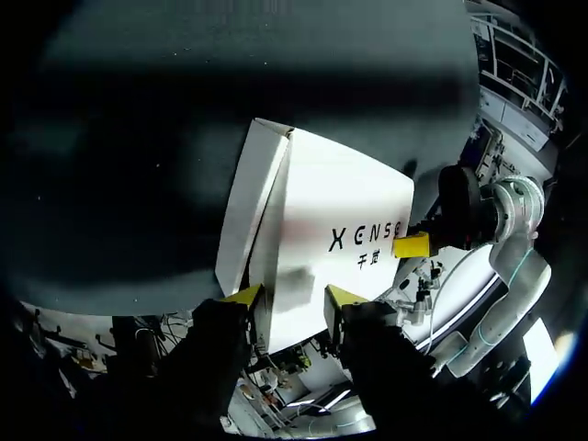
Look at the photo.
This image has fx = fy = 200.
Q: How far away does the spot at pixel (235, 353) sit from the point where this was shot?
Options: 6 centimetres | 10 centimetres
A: 6 centimetres
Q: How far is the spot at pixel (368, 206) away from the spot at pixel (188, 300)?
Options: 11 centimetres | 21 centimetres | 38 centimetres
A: 21 centimetres
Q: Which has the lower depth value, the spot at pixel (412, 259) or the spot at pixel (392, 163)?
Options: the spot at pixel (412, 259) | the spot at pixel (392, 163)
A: the spot at pixel (392, 163)
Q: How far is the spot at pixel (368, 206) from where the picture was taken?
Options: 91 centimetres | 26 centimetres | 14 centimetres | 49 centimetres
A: 14 centimetres
